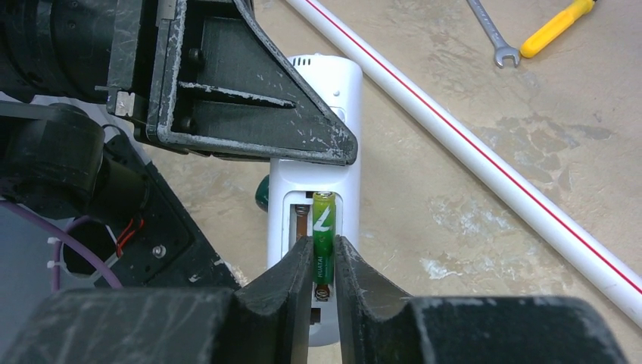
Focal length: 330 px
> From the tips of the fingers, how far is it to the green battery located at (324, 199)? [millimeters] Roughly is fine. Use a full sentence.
The Euclidean distance from the gripper fingertips to the green battery is 21 millimetres.
